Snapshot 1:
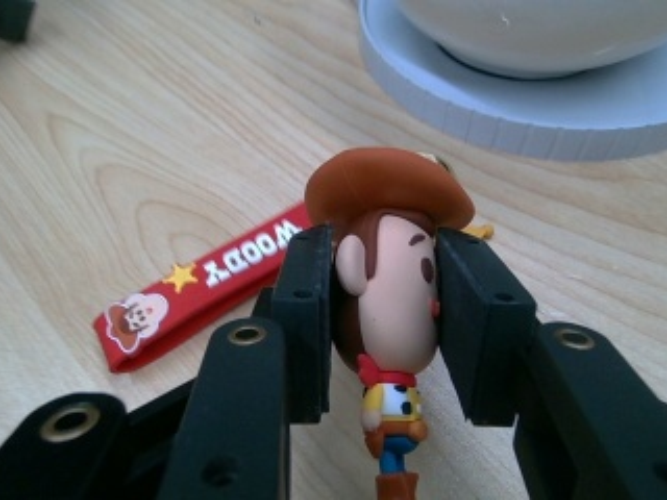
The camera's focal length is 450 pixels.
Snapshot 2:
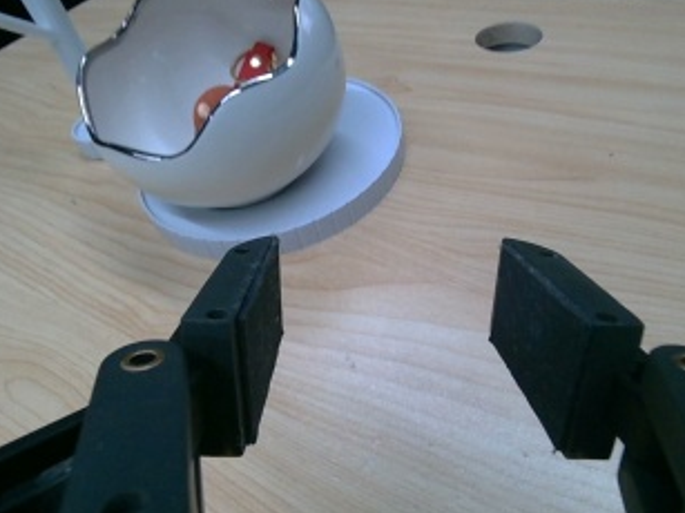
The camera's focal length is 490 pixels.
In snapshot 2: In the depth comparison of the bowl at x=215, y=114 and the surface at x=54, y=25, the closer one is the bowl at x=215, y=114.
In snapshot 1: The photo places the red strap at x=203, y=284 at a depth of 0.134 meters.
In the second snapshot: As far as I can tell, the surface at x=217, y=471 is 0.186 meters from the camera.
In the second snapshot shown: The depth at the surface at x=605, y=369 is 0.073 meters.
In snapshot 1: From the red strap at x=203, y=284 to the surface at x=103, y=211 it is 0.063 meters.
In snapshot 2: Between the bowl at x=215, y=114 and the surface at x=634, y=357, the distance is 0.174 meters.
